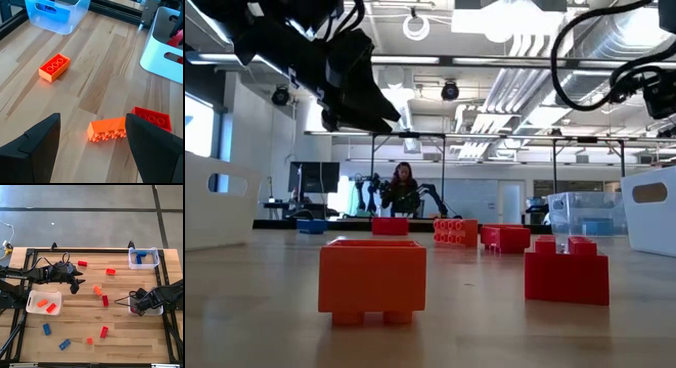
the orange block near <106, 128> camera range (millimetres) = 251
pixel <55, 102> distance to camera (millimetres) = 297
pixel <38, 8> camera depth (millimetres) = 407
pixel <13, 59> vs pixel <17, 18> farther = pixel <17, 18>
